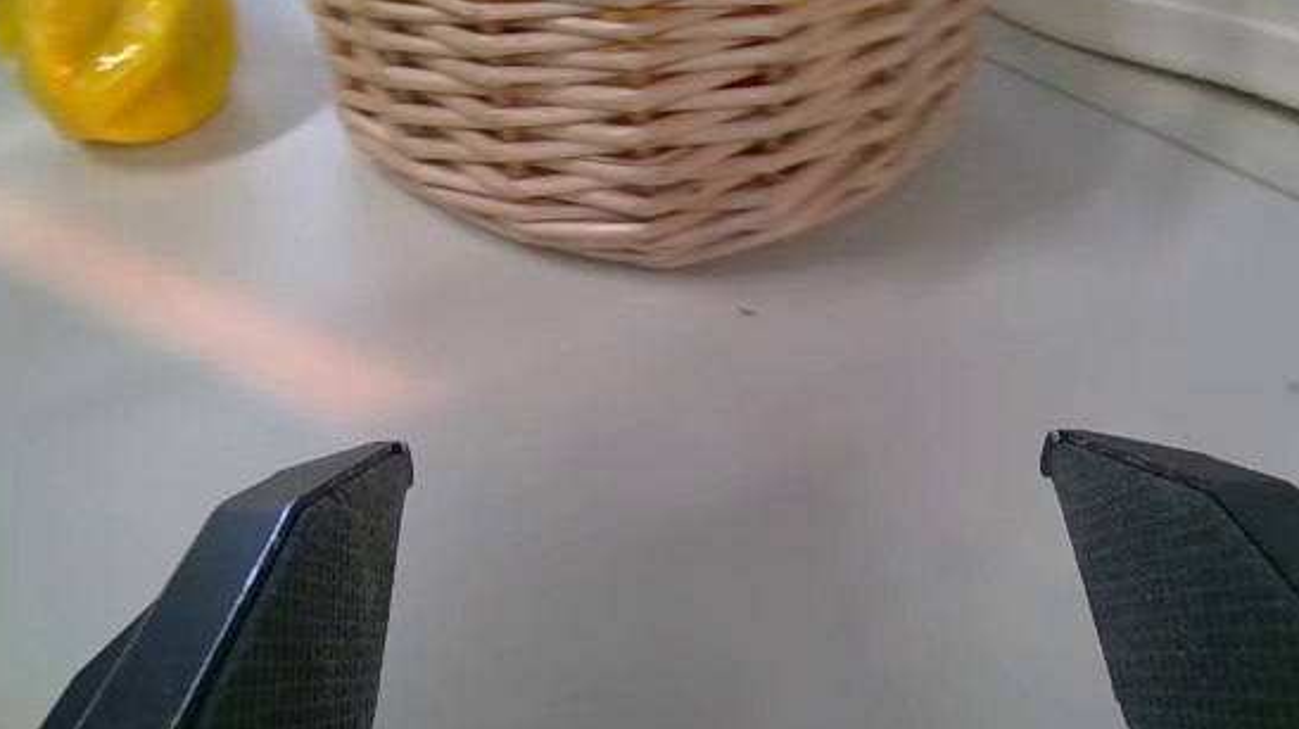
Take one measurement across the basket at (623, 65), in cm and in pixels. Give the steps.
True span ≈ 17.1 cm
Edge pixels: (331, 65), (970, 65)
Span in pixels = 970 − 331 = 639 px
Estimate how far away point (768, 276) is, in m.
0.242
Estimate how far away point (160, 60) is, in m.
0.276
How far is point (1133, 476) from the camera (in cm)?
8.6
